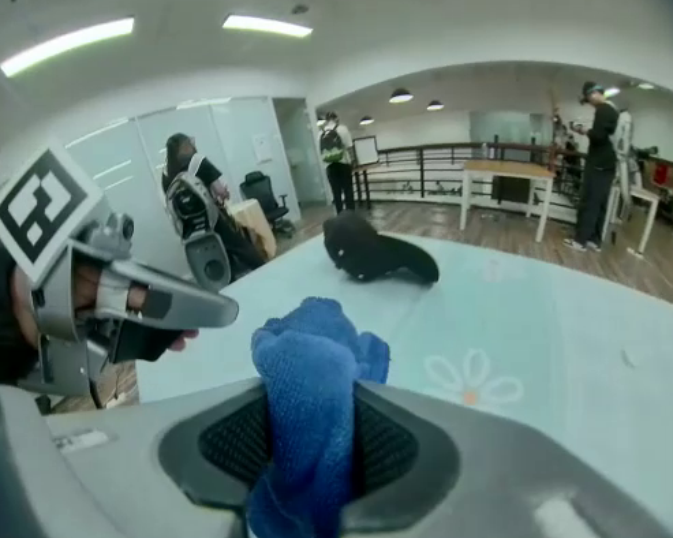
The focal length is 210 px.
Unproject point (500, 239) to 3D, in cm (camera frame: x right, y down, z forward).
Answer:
(180.5, -33.0, 197.5)

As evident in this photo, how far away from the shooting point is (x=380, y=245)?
36.2 cm

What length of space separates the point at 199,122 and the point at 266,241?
2.017 metres

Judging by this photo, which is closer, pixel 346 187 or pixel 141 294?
pixel 141 294

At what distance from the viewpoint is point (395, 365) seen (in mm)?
270

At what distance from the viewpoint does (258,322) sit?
0.387 meters

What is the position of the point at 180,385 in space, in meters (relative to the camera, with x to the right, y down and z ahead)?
(-0.264, 0.202, 0.265)

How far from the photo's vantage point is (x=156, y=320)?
0.348 ft

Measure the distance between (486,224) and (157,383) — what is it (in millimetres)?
3132

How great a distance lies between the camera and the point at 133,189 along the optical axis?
5.796 ft

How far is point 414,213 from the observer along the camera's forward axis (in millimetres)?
3026

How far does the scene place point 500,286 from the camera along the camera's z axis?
14.33 inches

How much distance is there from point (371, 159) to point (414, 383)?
3.343 meters

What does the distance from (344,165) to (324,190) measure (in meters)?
1.575

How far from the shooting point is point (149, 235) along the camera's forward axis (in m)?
2.044

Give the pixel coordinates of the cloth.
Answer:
(316, 342)

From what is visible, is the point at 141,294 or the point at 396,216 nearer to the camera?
the point at 141,294

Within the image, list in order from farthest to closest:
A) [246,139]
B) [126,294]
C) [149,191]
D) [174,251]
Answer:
[246,139] → [174,251] → [149,191] → [126,294]
